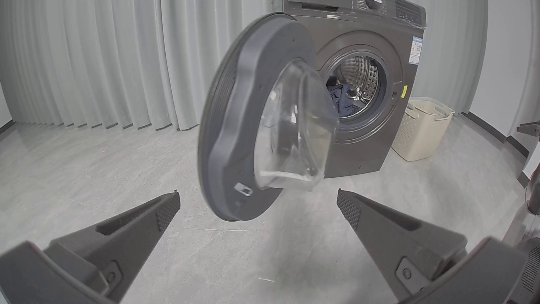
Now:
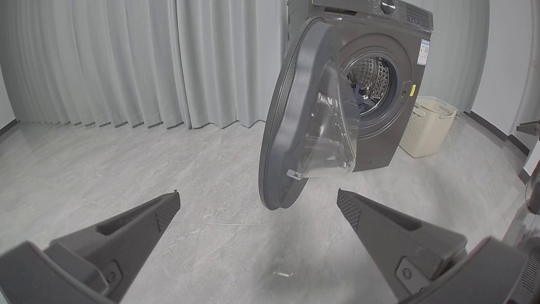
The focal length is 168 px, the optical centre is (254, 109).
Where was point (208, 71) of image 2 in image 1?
[194, 72]
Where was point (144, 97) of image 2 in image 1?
[133, 98]
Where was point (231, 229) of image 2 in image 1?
[209, 233]
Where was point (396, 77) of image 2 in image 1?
[385, 77]
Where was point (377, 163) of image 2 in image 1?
[367, 168]
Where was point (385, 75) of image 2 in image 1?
[375, 75]
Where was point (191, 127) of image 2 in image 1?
[179, 129]
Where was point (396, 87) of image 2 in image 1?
[386, 87]
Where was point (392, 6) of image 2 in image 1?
[379, 0]
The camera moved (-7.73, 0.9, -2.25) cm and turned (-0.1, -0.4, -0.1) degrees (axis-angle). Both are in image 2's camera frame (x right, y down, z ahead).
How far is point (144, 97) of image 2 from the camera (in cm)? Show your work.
Same point in image 1: (133, 98)
Lens distortion: too large to triangulate
Depth by eye ~ 111.0 cm
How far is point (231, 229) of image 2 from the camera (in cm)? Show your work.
Same point in image 1: (209, 233)
Lens distortion: too large to triangulate
Depth by eye ~ 56.3 cm
